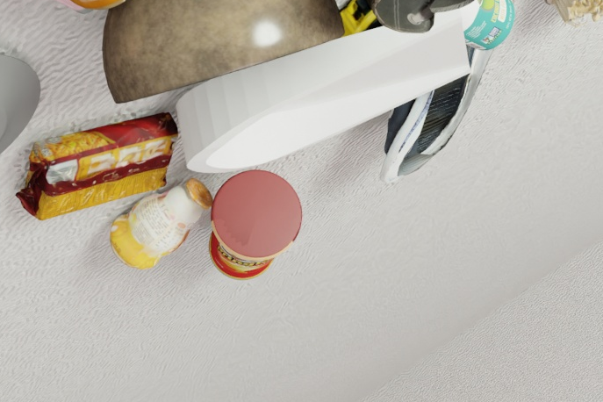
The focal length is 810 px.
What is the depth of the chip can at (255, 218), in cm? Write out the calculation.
Opposite edges: (250, 169), (250, 278)
Actual size parallel to the image plane ≈ 11.5 cm
Size in pixels = 278 - 169 = 109 px
Depth = focal length × actual size / size in pixels = 810 × 11.5 / 109 = 85.5 cm
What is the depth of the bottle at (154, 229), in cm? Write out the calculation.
Opposite edges: (117, 256), (206, 187)
Actual size parallel to the image plane ≈ 11.4 cm
Size in pixels = √((206 - 117)² + (256 - 187)²) = 113 px
Depth = focal length × actual size / size in pixels = 810 × 11.4 / 113 = 81.7 cm
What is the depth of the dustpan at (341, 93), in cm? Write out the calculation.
Opposite edges: (180, 139), (466, 48)
Actual size parallel to the image plane ≈ 26.1 cm
Size in pixels = √((466 - 180)² + (139 - 48)²) = 300 px
Depth = focal length × actual size / size in pixels = 810 × 26.1 / 300 = 70.5 cm
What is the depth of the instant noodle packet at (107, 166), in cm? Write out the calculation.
Opposite edges: (16, 193), (172, 151)
Actual size parallel to the image plane ≈ 14.1 cm
Size in pixels = √((172 - 16)² + (193 - 151)²) = 162 px
Depth = focal length × actual size / size in pixels = 810 × 14.1 / 162 = 70.5 cm
